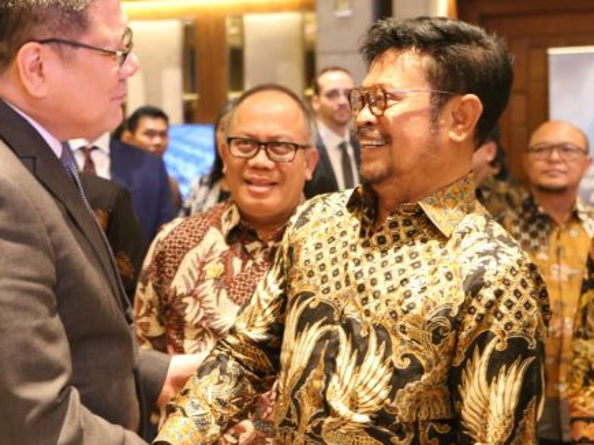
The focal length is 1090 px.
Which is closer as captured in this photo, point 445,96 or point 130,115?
point 445,96

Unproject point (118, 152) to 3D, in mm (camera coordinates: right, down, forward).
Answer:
(-884, -348, 5361)

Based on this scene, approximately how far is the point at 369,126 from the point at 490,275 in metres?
0.37

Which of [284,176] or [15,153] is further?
[284,176]

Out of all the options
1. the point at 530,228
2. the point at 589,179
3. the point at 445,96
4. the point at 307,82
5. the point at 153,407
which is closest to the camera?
the point at 445,96

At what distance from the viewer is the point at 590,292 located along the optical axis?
287 centimetres

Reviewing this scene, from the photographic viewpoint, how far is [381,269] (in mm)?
1969

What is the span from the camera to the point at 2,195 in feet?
5.20

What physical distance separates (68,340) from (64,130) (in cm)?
37

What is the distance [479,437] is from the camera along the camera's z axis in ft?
6.01

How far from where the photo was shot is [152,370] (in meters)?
2.33

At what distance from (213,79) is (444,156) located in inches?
279

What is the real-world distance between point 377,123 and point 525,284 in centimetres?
41

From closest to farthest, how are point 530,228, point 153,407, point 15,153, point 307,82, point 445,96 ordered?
point 15,153, point 445,96, point 153,407, point 530,228, point 307,82

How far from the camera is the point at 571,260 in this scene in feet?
14.0

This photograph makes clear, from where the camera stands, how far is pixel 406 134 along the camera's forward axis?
2013 millimetres

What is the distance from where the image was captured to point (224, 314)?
2.71m

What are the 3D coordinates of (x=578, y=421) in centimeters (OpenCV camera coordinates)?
(73, 52, 287)

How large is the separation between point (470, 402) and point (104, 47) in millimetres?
852

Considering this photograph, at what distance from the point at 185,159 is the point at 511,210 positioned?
412 cm

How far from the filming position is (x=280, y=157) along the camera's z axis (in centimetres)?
286

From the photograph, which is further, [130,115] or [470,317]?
[130,115]

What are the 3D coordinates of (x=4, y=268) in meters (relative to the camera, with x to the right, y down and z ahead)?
(-0.42, 0.07, 1.55)
